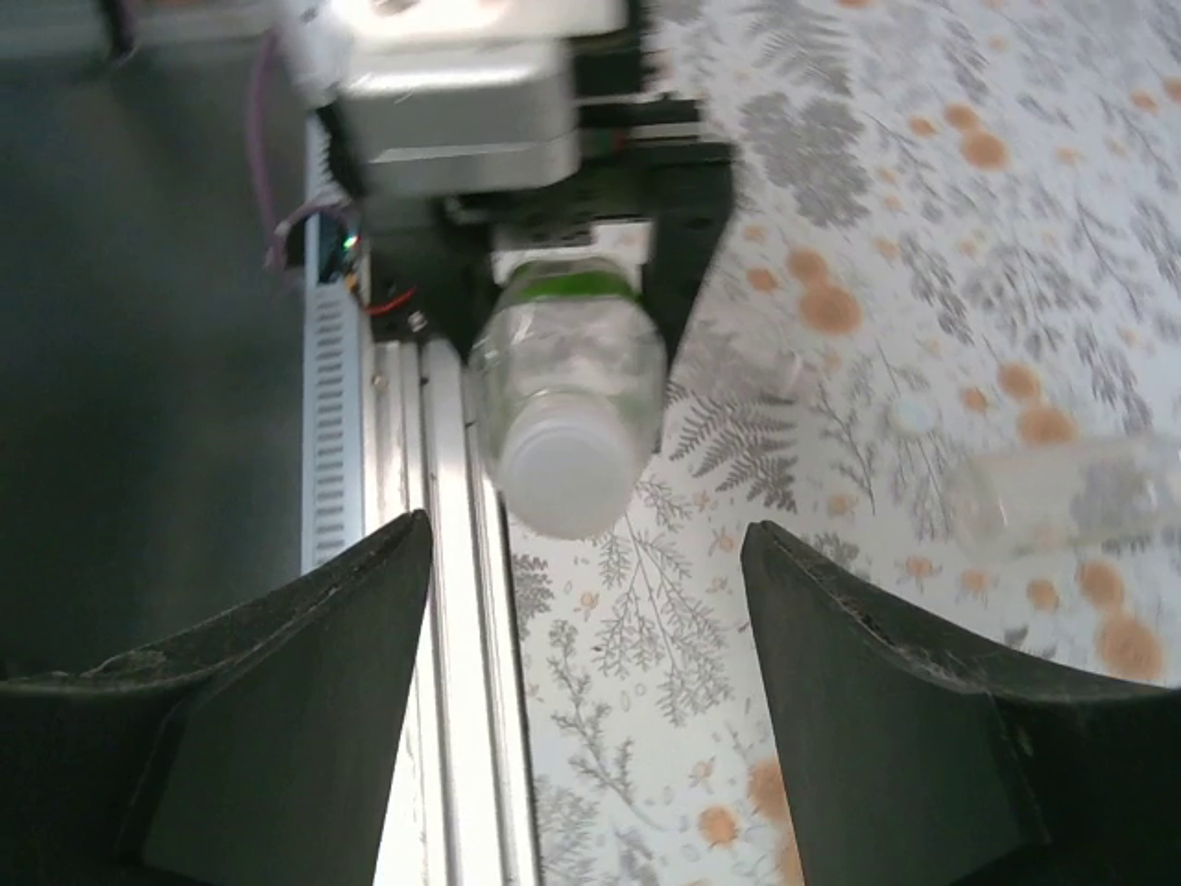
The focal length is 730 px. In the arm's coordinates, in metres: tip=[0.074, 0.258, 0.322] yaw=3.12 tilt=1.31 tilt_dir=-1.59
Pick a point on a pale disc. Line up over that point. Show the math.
Pale disc: pixel (563, 471)
Going straight down, the gripper lands at: (588, 695)
Error right in the image ~ -0.004 m
Error up in the image ~ 0.019 m
Image right, in the arm's axes = (cos(yaw), sin(yaw)) = (cos(3.12), sin(3.12)) = (-1.000, 0.022)
Image up, in the arm's axes = (-sin(yaw), cos(yaw)) = (-0.022, -1.000)
Move = error right * image right + error up * image up = -0.004 * (-1.000, 0.022) + 0.019 * (-0.022, -1.000) = (0.004, -0.019) m
Goal = tip + move = (0.074, 0.258) + (0.004, -0.019) = (0.078, 0.239) m
Length of the move = sqrt(0.004**2 + (-0.019)**2) = 0.019 m
Already lined up (within 0.02 m)? 0.019 < 0.02, so yes
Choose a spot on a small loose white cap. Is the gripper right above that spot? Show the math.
Small loose white cap: pixel (910, 418)
Going straight down, the gripper lands at: (588, 695)
Error right in the image ~ 0.224 m
Error up in the image ~ 0.185 m
Image right, in the arm's axes = (cos(yaw), sin(yaw)) = (cos(3.12), sin(3.12)) = (-1.000, 0.022)
Image up, in the arm's axes = (-sin(yaw), cos(yaw)) = (-0.022, -1.000)
Move = error right * image right + error up * image up = 0.224 * (-1.000, 0.022) + 0.185 * (-0.022, -1.000) = (-0.228, -0.180) m
Goal = tip + move = (0.074, 0.258) + (-0.228, -0.180) = (-0.154, 0.078) m
Length of the move = sqrt((-0.228)**2 + (-0.180)**2) = 0.290 m
Lined up (within 0.02 m)? 0.290 >= 0.02, so no
